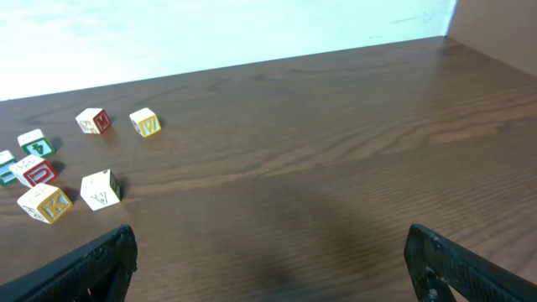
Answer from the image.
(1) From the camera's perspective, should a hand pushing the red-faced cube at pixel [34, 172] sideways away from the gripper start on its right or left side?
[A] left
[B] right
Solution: B
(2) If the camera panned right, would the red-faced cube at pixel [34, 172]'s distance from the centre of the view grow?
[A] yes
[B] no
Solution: A
